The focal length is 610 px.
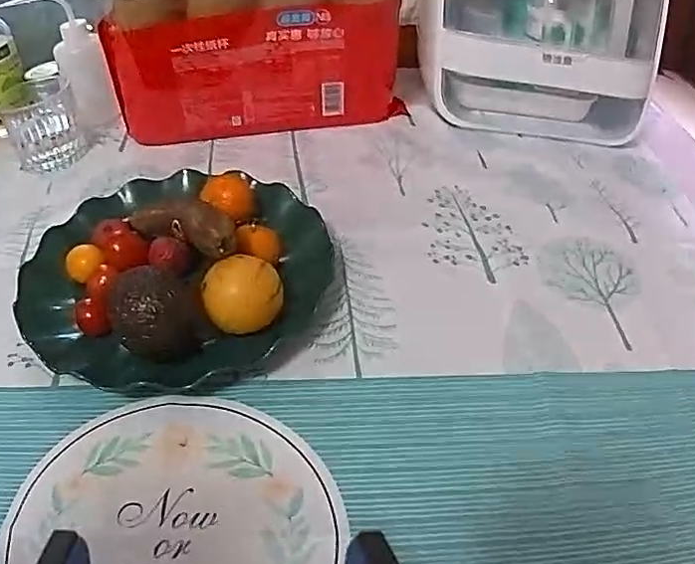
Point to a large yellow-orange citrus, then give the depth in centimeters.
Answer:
(242,294), 38.5 centimeters

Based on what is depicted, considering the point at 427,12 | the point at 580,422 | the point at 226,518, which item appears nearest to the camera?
the point at 226,518

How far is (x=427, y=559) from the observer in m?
0.304

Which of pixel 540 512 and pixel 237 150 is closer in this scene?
pixel 540 512

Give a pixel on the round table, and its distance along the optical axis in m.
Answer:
(613, 319), 0.446 m

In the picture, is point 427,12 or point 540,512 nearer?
point 540,512

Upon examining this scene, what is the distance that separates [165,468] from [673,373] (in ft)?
1.206

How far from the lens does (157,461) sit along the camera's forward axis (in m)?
0.341

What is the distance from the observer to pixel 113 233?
455mm

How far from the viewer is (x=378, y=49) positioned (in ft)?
1.905

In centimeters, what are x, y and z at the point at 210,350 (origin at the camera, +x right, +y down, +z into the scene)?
(-9.1, 4.5, 39.6)

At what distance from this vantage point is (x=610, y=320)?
444 millimetres

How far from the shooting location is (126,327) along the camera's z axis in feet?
1.197

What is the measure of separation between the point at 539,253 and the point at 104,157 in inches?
17.39

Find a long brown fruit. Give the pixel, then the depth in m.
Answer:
(185, 220), 0.433 m

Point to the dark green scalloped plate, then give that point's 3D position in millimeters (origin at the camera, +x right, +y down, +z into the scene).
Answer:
[320,284], at (-19, 2, 423)

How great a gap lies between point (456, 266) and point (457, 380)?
114 millimetres

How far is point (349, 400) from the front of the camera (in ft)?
1.252

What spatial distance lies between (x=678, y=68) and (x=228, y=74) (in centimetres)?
281.1

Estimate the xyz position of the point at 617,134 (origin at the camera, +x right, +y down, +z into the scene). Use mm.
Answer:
(314, -175, 638)

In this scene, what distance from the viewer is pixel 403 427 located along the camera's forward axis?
14.49 inches
